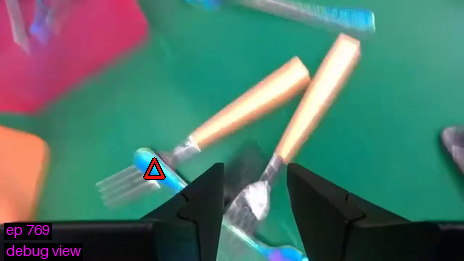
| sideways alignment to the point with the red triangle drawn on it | left 0.082 meters |
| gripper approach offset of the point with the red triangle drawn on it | 0.089 meters |
